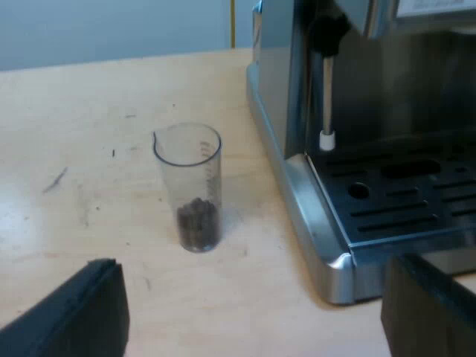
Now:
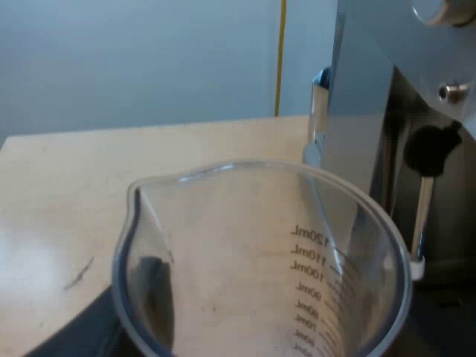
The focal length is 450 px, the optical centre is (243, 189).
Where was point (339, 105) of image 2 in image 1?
[267, 16]
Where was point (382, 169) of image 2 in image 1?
[297, 60]
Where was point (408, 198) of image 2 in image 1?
[318, 82]
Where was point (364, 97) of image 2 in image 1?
[281, 1]
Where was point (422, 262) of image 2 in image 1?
[332, 134]
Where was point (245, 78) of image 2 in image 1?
[200, 24]
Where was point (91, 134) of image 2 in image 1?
[54, 70]
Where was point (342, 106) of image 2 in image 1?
[269, 16]
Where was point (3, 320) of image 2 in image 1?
out of view
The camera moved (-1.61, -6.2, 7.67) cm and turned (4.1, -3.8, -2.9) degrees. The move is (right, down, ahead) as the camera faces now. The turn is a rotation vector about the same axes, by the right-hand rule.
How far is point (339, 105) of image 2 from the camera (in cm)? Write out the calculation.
Match in image 1: (267, 16)
Lens distortion: small
Without the rotation = (267, 16) rotated by (-4.1, 3.8, 2.9) degrees = (304, 53)
Disparity in y = 53 - 105 = -52 px
Pixels from centre = 53 - 189 = -136 px
Depth = (focal length * move down - pixels from centre * move ahead) / disparity = (450 * (-6.2) - (-136) * 7.67) / (-52) = (-2790 - (-1043.12)) / (-52) = -1746.88 / (-52) = 33.6 cm
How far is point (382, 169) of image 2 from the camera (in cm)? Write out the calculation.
Match in image 1: (297, 60)
Lens distortion: small
Without the rotation = (297, 60) rotated by (-4.1, 3.8, 2.9) degrees = (332, 97)
Disparity in y = 97 - 169 = -72 px
Pixels from centre = 97 - 189 = -92 px
Depth = (focal length * move down - pixels from centre * move ahead) / disparity = (450 * (-6.2) - (-92) * 7.67) / (-72) = (-2790 - (-705.64)) / (-72) = -2084.36 / (-72) = 28.9 cm
